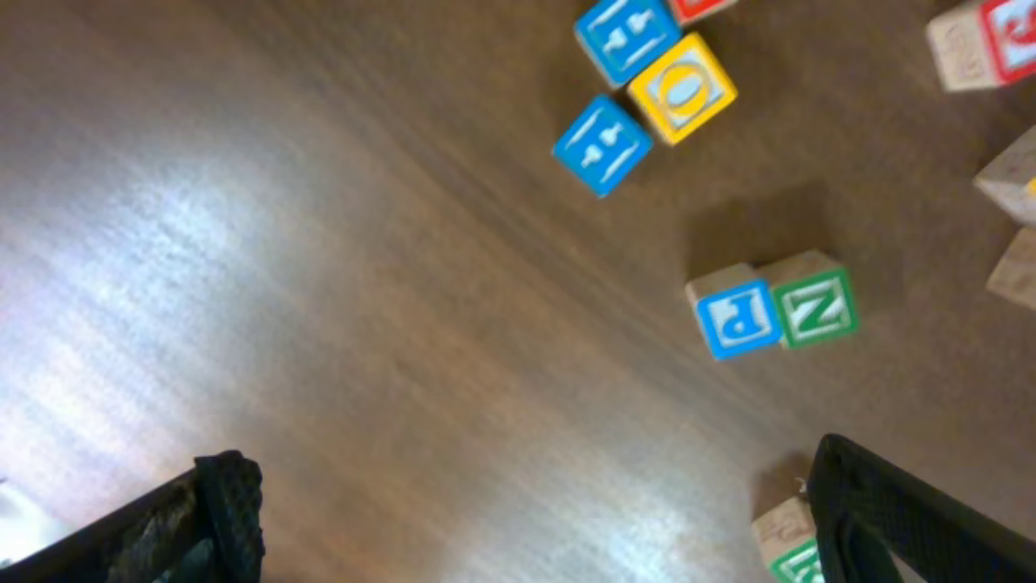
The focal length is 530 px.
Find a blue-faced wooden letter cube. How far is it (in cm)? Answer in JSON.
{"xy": [602, 146], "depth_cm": 21.5}
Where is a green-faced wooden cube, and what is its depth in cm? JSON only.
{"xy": [806, 277], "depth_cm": 21.8}
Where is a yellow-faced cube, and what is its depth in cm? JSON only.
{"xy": [682, 89], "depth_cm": 20.4}
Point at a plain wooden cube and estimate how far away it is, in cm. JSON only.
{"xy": [1012, 280], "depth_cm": 22.4}
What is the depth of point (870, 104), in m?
0.221
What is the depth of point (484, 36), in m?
0.239
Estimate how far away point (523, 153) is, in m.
0.251
